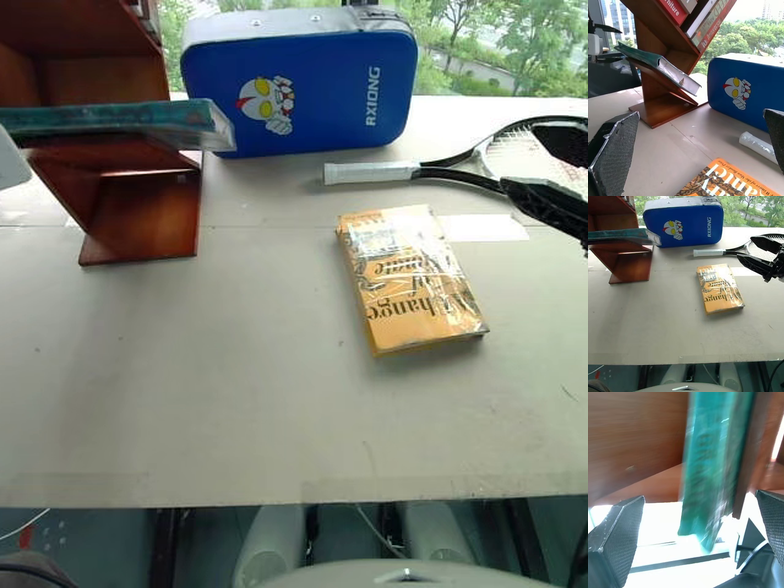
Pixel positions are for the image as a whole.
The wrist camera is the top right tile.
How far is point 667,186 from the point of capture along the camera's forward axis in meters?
0.299

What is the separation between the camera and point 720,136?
0.410 metres

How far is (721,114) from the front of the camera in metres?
0.500

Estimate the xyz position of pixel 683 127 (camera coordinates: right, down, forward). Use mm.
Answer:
(-7, 77, 451)

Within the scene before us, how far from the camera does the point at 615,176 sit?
0.068m

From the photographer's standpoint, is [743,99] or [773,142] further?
[743,99]

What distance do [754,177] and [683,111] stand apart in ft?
0.872

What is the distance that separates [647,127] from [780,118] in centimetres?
41.0

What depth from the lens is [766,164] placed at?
1.080 feet

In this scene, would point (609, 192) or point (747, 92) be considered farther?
point (747, 92)

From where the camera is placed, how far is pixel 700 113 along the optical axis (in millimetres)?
512

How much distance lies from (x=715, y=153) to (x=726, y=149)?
0.027 meters

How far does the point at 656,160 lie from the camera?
0.354 meters

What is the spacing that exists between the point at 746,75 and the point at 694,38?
164 millimetres

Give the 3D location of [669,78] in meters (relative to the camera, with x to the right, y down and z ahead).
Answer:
(-0.034, -0.041, 0.360)

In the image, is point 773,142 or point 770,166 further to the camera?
point 770,166

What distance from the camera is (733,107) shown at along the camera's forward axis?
459mm
